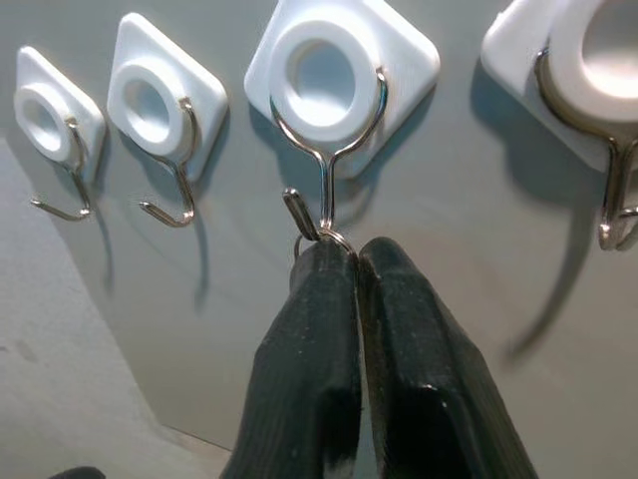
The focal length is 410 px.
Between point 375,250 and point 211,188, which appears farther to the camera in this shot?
point 211,188

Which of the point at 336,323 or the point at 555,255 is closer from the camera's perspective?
the point at 336,323

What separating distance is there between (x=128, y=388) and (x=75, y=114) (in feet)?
0.700

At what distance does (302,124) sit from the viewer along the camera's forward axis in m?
0.107

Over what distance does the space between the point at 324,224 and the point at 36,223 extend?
0.637ft

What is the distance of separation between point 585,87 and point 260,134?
0.289 feet

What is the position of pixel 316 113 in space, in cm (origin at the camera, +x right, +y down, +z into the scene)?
(0.0, -3.2, 10.6)

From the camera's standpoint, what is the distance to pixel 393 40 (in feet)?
0.307

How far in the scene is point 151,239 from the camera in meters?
0.186

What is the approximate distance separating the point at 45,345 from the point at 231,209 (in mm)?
284

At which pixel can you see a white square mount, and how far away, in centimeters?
(400, 61), 9.5 centimeters

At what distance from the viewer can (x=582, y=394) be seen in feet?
0.408

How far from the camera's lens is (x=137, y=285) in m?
0.210

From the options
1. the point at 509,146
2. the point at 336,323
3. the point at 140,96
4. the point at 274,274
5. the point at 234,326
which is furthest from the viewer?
the point at 234,326

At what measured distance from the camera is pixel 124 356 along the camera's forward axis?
0.873 ft

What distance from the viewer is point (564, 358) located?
0.122 meters

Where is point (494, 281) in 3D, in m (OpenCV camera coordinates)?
(0.053, 0.014, 0.120)

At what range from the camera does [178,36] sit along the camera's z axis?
0.125m

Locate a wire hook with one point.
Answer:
(325, 189)
